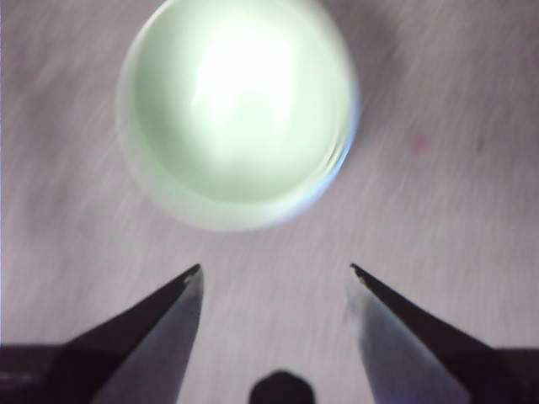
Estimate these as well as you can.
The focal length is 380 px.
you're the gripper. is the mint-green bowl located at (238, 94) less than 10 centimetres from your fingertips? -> No.
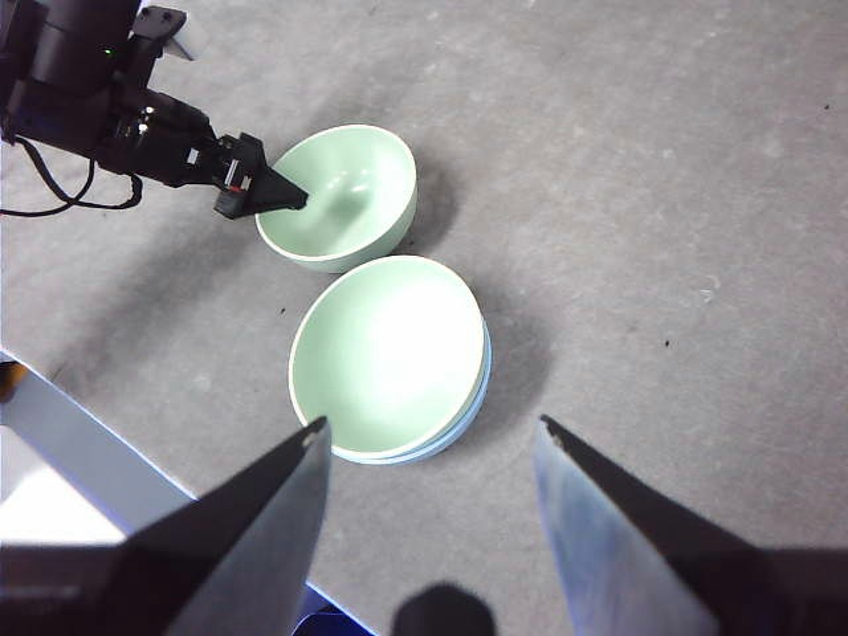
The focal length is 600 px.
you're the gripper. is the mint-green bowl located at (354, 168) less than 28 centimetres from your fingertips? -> No.
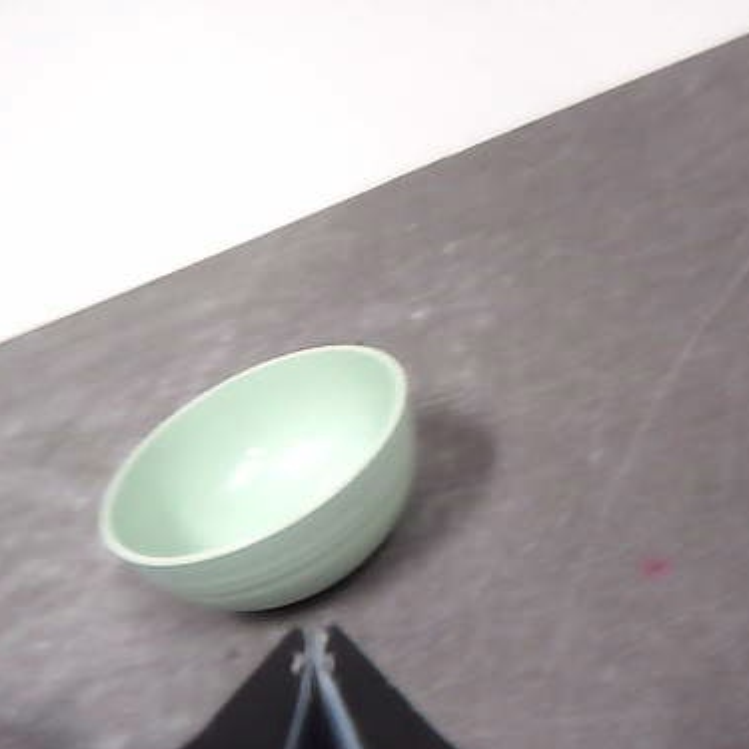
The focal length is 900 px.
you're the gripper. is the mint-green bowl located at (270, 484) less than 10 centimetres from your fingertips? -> No.
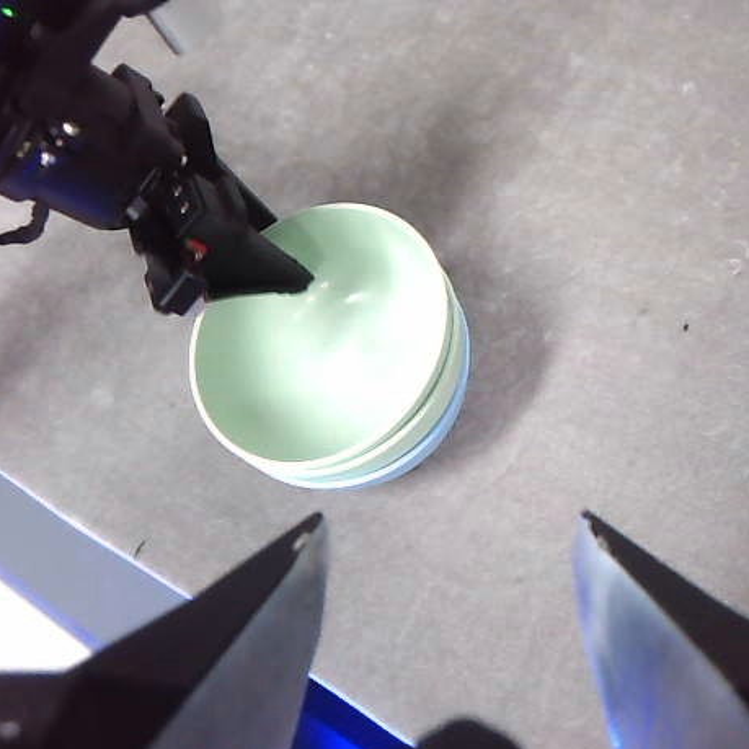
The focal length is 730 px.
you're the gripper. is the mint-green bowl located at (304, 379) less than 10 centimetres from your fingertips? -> No.
